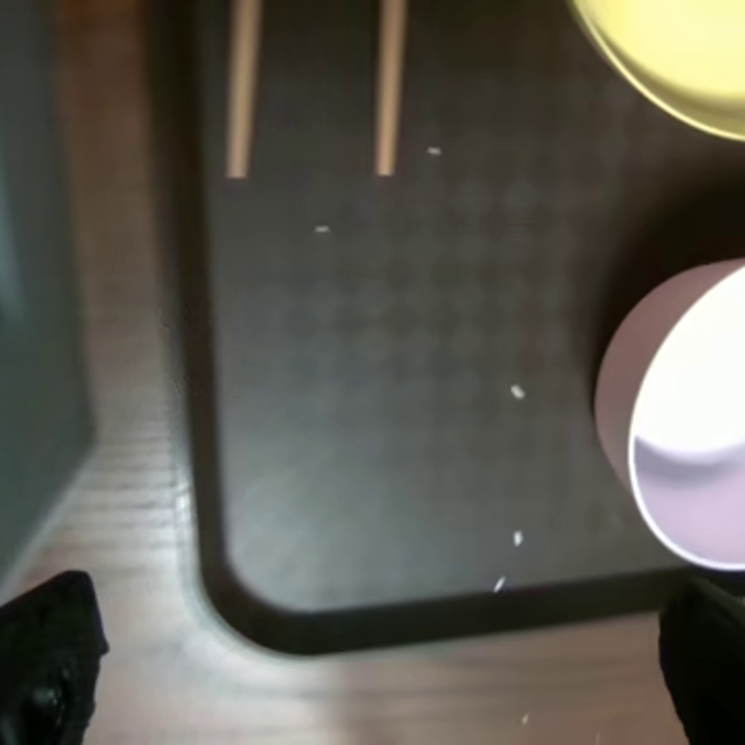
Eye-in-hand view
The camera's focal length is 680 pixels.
### How far would my fingertips travel in a straight line to get to the brown tray seen at (x=404, y=292)? [centimetres]
16

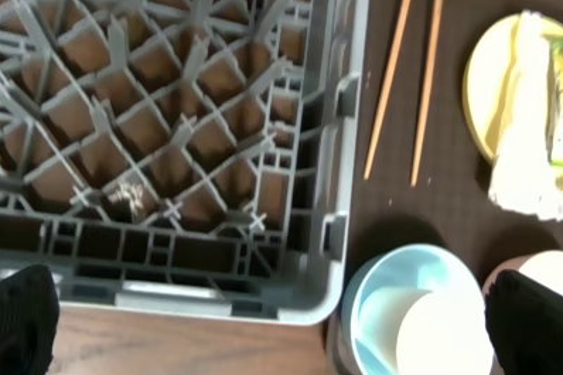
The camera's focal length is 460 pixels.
### How far would my fingertips travel in a straight line to get to the grey dish rack seen at (x=92, y=29)? [centimetres]
32

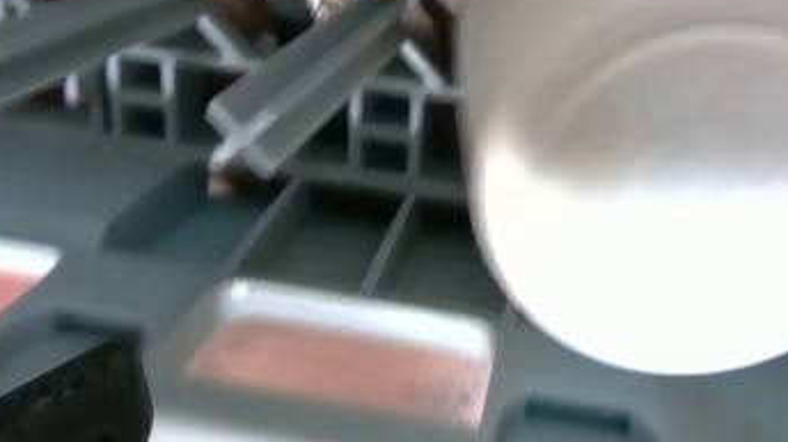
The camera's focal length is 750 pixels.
### How far would my fingertips travel in a straight line to get to the white cup seen at (x=699, y=131)? [centimetres]
4

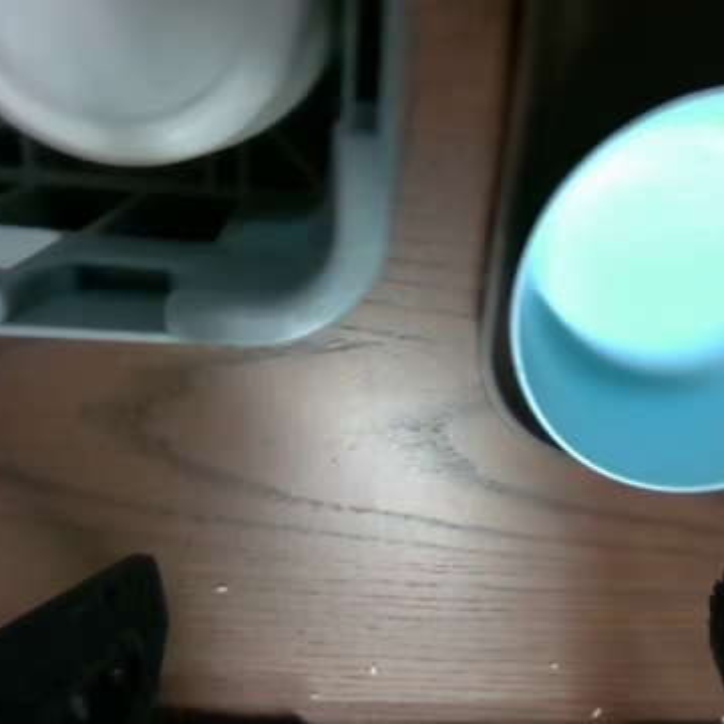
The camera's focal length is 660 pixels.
### How far would my fingertips travel in a straight line to get to the round light blue bowl seen at (x=680, y=431)? [centimetres]
15

